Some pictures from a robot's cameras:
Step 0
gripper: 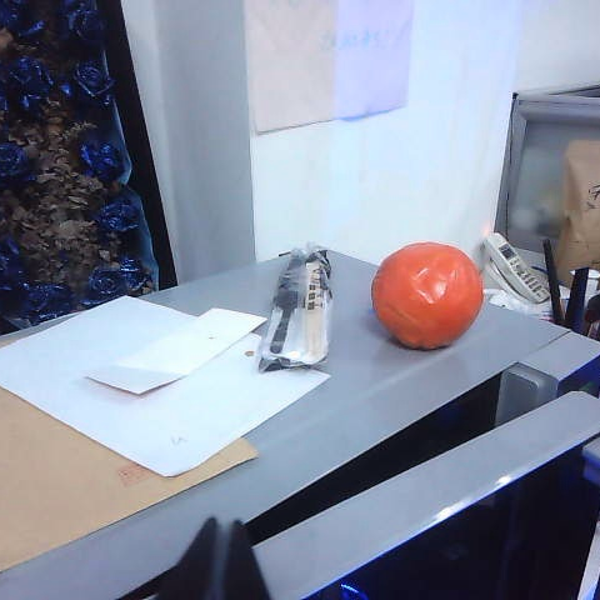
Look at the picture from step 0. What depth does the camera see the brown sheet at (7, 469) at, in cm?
29.7 cm
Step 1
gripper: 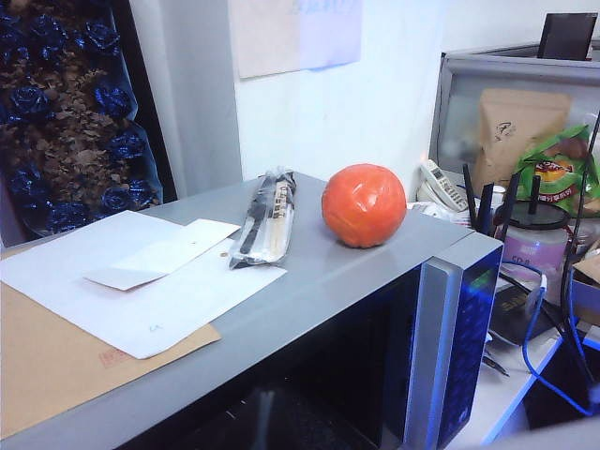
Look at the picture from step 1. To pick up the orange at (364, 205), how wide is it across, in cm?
7.3 cm
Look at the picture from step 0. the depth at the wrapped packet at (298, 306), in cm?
45.5 cm
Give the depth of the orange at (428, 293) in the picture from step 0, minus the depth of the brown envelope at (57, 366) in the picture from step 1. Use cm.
11.7 cm
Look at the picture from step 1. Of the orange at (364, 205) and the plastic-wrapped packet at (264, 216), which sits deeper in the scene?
the plastic-wrapped packet
